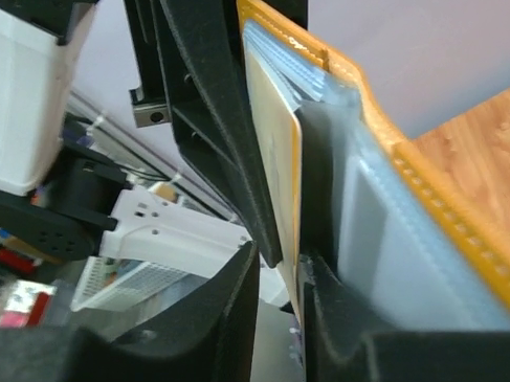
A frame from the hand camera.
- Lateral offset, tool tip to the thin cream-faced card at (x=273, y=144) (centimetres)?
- Left: 0.2 cm
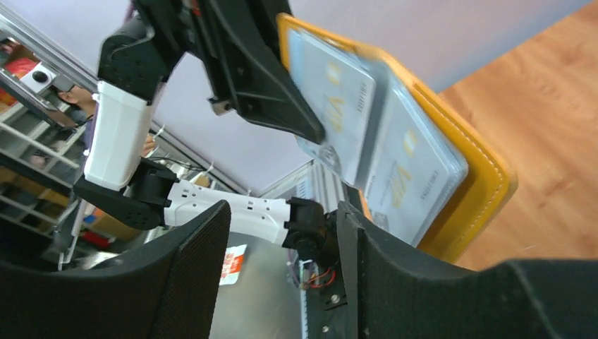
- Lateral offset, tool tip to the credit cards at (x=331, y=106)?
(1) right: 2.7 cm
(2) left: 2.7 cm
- (1) right: 2.7 cm
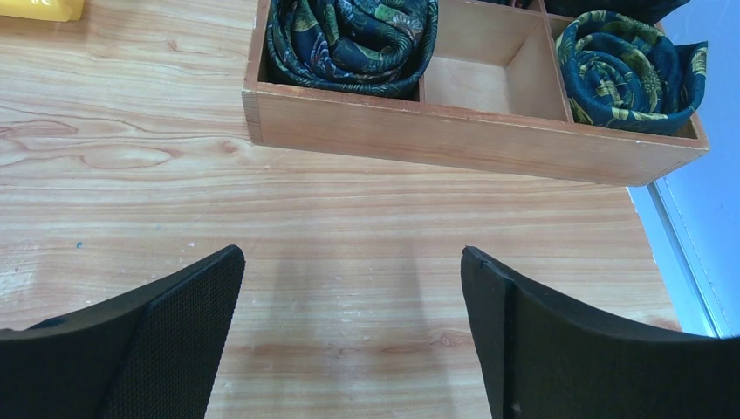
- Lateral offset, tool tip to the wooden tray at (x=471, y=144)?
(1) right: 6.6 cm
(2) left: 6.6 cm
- (1) right: 6.6 cm
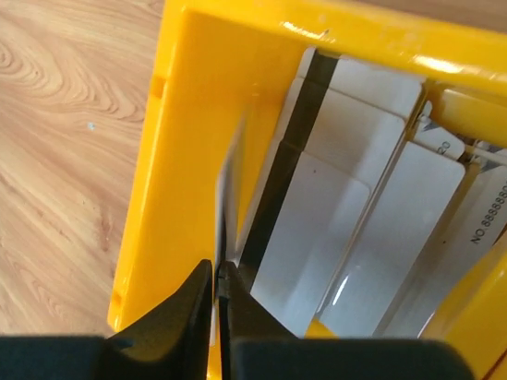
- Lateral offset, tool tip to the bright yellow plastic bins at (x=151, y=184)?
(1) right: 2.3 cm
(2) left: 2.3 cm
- (2) left: 2.3 cm
